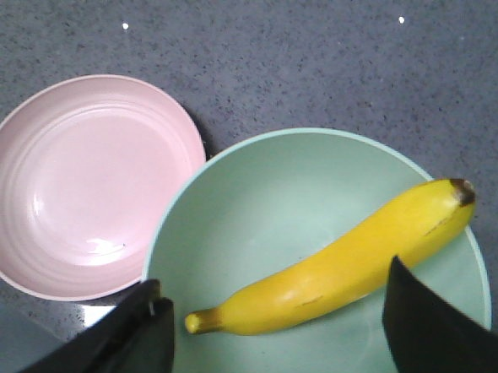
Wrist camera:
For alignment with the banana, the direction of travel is right.
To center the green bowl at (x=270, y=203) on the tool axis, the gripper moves 0.2 cm to the left and 4.9 cm down.
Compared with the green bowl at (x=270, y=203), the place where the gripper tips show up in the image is lower.
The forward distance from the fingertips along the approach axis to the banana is 13.2 cm.
